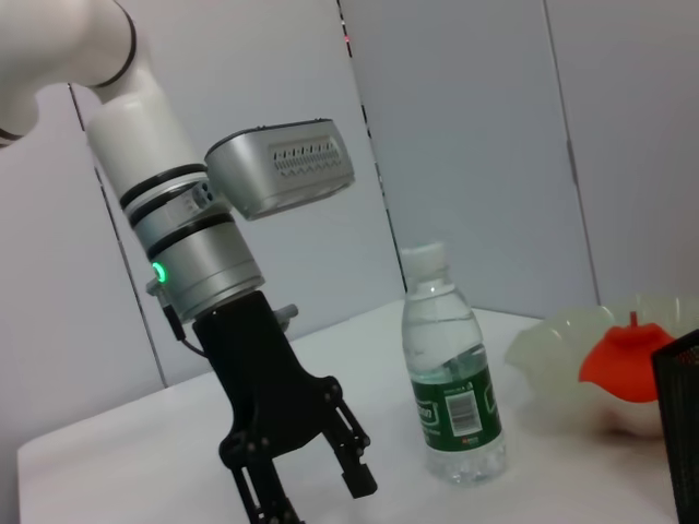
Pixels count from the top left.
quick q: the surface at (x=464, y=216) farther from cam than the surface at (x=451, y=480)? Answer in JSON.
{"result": true}
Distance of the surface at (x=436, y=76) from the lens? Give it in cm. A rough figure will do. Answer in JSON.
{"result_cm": 85}
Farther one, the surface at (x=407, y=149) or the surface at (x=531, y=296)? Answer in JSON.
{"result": "surface at (x=407, y=149)"}
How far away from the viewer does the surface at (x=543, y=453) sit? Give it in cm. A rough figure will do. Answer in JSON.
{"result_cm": 51}
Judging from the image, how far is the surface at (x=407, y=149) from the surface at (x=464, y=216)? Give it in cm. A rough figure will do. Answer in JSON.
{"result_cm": 14}
